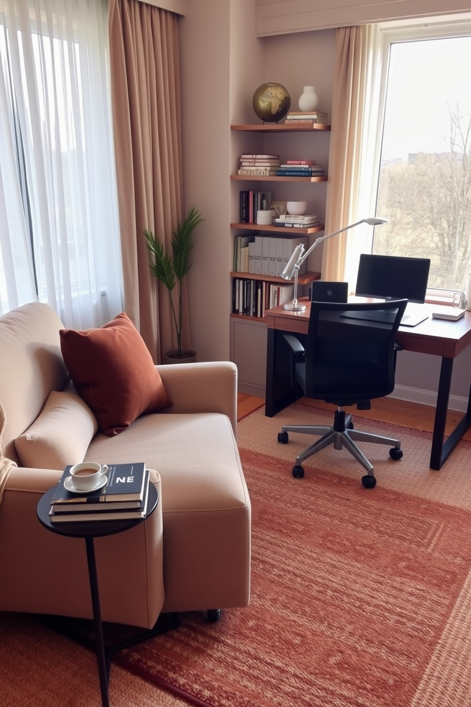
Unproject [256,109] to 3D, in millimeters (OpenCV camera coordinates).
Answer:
(125, -1441, 3428)

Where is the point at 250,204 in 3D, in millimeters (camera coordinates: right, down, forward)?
(96, -933, 3631)

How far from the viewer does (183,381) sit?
243 centimetres

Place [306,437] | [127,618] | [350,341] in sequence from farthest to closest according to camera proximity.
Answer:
[306,437]
[350,341]
[127,618]

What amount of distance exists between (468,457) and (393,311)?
3.26 ft

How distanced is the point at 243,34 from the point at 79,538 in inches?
117

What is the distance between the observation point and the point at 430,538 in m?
2.32

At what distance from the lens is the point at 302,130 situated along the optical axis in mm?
3377

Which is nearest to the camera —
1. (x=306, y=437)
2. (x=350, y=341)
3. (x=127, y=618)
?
(x=127, y=618)

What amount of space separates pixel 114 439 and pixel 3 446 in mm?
482

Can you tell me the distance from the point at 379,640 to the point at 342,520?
2.13 feet

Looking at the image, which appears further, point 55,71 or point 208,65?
point 208,65

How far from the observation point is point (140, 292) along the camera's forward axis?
3.46m

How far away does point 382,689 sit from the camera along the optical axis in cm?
164

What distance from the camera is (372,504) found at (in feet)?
8.38

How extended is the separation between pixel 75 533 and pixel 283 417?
2207mm

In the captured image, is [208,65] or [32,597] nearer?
[32,597]

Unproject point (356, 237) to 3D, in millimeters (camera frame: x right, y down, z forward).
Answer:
(730, -702, 3514)

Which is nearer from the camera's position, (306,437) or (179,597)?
(179,597)

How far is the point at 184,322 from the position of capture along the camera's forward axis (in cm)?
382

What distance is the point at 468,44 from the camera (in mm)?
3131

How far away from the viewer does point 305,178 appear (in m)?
3.33

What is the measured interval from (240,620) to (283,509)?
0.67m
